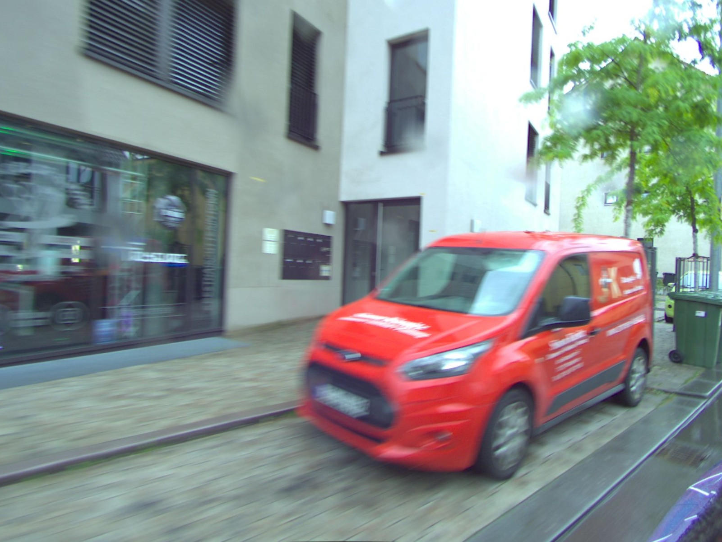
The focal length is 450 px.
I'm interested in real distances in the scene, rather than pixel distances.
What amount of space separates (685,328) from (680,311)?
0.84 ft

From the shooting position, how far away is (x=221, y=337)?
7091 mm

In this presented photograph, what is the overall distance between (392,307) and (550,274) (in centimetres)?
128

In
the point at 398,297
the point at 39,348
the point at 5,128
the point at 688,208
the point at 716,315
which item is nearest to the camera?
the point at 398,297

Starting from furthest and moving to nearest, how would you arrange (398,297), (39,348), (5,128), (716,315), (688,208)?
1. (688,208)
2. (716,315)
3. (39,348)
4. (5,128)
5. (398,297)

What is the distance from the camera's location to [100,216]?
18.4 ft

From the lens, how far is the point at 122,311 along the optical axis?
604cm

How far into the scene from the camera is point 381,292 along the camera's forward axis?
441cm

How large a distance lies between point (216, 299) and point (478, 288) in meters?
4.53

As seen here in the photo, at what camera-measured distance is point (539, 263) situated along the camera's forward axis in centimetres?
377

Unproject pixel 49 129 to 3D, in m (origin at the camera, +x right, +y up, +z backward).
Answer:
(-3.62, 1.58, -5.06)

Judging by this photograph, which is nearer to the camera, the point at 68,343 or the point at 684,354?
the point at 68,343

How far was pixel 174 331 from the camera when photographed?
7.40 meters

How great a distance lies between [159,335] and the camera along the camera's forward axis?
6.44 m

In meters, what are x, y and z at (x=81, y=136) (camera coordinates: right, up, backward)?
(-3.46, 1.60, -5.39)

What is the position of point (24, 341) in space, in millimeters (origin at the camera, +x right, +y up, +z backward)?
(-4419, -890, -5724)

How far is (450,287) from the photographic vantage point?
17.4 ft

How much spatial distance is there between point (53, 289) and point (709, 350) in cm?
1109

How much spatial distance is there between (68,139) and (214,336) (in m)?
3.36

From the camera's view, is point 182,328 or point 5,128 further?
point 182,328

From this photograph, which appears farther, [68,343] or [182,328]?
[182,328]

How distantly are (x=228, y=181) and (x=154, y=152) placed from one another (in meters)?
1.38

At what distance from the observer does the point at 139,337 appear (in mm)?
6645
